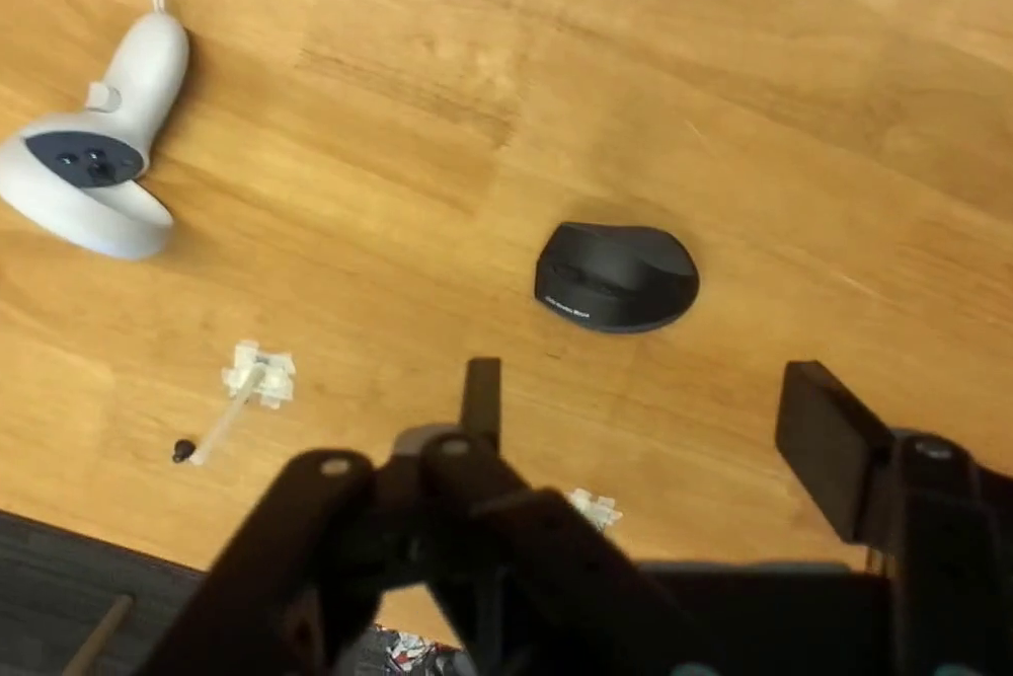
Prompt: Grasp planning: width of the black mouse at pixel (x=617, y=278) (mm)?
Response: 66 mm

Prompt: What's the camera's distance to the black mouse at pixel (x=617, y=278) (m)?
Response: 0.446 m

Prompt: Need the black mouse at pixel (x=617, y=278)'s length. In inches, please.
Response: 4.1 in

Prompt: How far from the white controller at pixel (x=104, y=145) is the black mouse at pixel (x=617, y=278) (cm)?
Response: 30.4 cm

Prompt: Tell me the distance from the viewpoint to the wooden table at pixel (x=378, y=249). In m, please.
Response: 0.480 m

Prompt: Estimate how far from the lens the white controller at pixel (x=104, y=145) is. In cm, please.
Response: 42.0 cm

